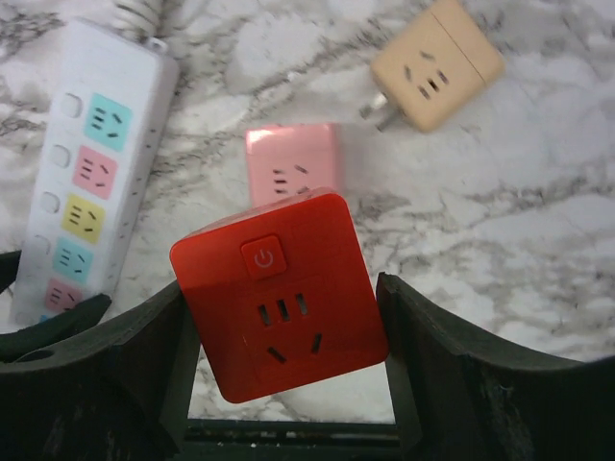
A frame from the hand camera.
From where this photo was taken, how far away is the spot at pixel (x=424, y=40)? About 210 mm.
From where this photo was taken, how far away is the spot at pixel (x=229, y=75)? About 288 mm.
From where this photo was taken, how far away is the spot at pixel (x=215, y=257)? About 118 mm.
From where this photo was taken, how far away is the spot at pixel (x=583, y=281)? About 287 mm.
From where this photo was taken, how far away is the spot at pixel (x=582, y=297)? About 290 mm.
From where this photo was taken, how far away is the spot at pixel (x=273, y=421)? About 370 mm.
